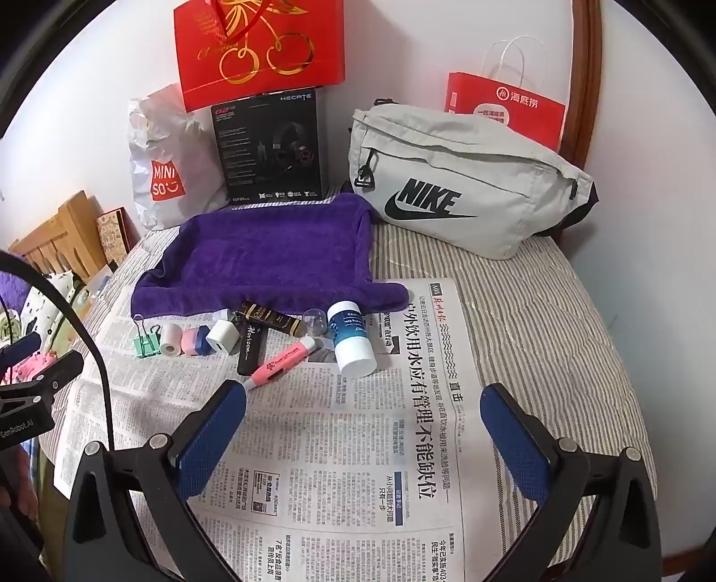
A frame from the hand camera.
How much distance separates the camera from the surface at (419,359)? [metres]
Depth: 0.276 metres.
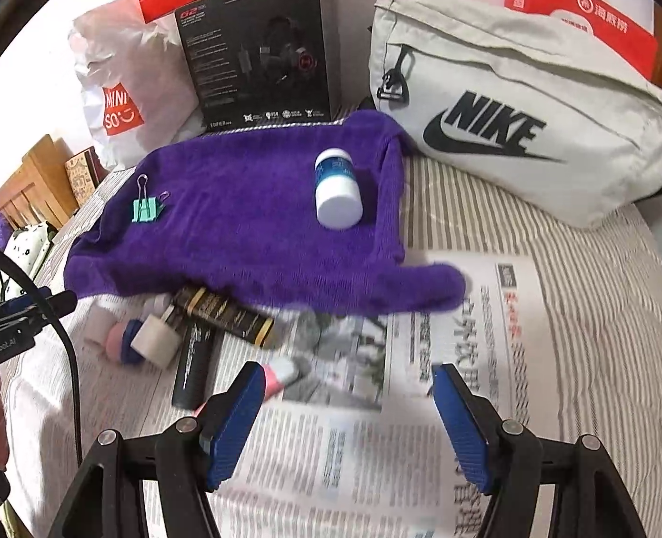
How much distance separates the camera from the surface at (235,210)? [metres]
Depth: 0.272 metres.
